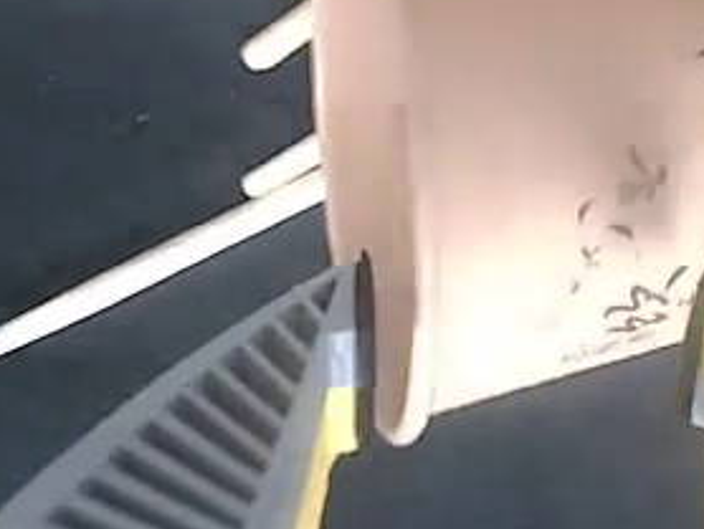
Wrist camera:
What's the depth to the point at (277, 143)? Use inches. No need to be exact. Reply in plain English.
Relative to the camera, the point at (277, 143) sits at a depth of 8 inches.

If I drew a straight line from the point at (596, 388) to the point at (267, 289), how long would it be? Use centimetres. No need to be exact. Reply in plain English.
From the point at (596, 388) to the point at (267, 289) it is 7 centimetres.

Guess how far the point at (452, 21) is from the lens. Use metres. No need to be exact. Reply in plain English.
From where the picture was taken, the point at (452, 21) is about 0.14 metres away.

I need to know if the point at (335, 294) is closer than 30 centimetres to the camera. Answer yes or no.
yes

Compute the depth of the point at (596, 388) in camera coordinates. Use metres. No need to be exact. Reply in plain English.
The point at (596, 388) is at a depth of 0.25 metres.

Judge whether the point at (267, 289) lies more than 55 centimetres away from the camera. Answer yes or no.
no

